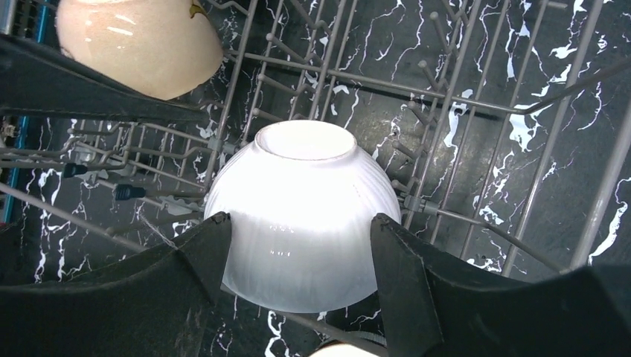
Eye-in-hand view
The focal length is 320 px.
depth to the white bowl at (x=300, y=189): 0.143 m
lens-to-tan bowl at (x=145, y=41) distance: 0.212 m
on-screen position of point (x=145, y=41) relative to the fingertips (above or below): above
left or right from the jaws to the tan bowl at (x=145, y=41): left
